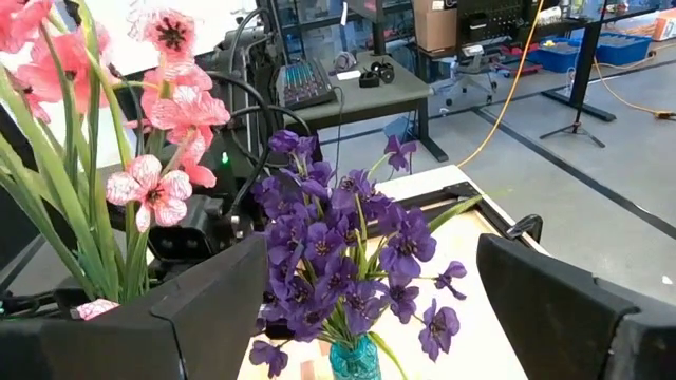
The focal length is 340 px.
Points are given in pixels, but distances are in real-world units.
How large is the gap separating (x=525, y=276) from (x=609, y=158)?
111.10 inches

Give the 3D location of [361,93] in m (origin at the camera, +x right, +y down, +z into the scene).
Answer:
(0.052, -0.291, 1.033)

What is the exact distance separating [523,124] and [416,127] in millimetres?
906

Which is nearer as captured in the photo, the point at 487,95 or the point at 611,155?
the point at 611,155

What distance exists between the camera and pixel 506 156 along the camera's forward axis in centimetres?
250.3

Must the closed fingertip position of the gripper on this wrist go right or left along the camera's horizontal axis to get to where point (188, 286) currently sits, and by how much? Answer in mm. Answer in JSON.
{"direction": "left", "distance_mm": 43}

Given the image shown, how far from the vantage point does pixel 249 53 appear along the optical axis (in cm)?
43.1

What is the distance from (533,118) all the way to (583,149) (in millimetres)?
603

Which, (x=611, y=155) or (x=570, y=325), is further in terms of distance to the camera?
(x=611, y=155)

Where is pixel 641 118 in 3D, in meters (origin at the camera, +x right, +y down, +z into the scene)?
(2.344, -0.562, 2.672)

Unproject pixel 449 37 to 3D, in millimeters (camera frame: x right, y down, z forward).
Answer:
(682, -992, 2215)

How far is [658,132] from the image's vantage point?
2.46m

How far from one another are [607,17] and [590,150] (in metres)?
0.91

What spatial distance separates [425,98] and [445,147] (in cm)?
187.1

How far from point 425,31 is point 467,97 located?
1417 mm

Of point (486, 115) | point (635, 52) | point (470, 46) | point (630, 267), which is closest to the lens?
point (630, 267)

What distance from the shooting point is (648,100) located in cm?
288.8

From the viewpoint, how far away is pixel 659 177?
6.718ft

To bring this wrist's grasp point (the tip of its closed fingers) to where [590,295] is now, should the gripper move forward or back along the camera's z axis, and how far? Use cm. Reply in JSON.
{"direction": "back", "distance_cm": 4.3}

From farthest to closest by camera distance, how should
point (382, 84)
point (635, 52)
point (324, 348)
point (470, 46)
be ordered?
point (635, 52) → point (470, 46) → point (382, 84) → point (324, 348)

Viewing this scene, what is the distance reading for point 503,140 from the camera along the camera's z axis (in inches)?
106.39

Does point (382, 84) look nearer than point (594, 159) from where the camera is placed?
Yes

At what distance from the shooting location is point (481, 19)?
2070 mm

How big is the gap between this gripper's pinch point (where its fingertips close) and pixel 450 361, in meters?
0.44

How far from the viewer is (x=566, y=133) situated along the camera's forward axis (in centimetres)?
264.9

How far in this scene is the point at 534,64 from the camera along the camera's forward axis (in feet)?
12.91

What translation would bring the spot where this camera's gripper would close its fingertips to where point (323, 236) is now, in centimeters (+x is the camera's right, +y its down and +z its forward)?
(-2.5, 1.3, 12.3)
